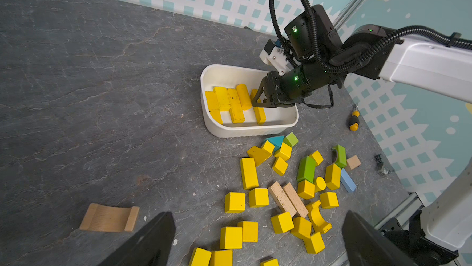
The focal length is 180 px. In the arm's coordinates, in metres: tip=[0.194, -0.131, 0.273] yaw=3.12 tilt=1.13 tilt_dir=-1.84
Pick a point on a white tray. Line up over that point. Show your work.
White tray: pixel (218, 75)
Going straight down, the gripper lands at: (183, 244)
Gap right in the image ≈ 0.004 m
Gap up in the image ≈ 0.314 m
Image right, in the arm's axes = (cos(yaw), sin(yaw)) = (cos(3.12), sin(3.12)) = (-1.000, 0.022)
Image up, in the arm's axes = (-sin(yaw), cos(yaw)) = (-0.022, -1.000)
Move = gap right · image right + gap up · image up = 0.004 · (-1.000, 0.022) + 0.314 · (-0.022, -1.000) = (-0.011, -0.314) m
Target = tip + move = (0.194, -0.131) + (-0.011, -0.314) = (0.183, -0.445) m
Distance to move = √((-0.011)² + (-0.314)²) = 0.314 m
Lined up already (within 0.02 m)? 0.314 ≥ 0.02, so no
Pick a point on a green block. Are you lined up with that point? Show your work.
Green block: pixel (306, 165)
Going straight down, the gripper lands at: (183, 244)
Gap right in the image ≈ 0.259 m
Gap up in the image ≈ 0.156 m
Image right, in the arm's axes = (cos(yaw), sin(yaw)) = (cos(3.12), sin(3.12)) = (-1.000, 0.022)
Image up, in the arm's axes = (-sin(yaw), cos(yaw)) = (-0.022, -1.000)
Move = gap right · image right + gap up · image up = 0.259 · (-1.000, 0.022) + 0.156 · (-0.022, -1.000) = (-0.262, -0.150) m
Target = tip + move = (0.194, -0.131) + (-0.262, -0.150) = (-0.068, -0.281) m
Distance to move = √((-0.262)² + (-0.150)²) = 0.302 m
Lined up (within 0.02 m)? 0.302 ≥ 0.02, so no
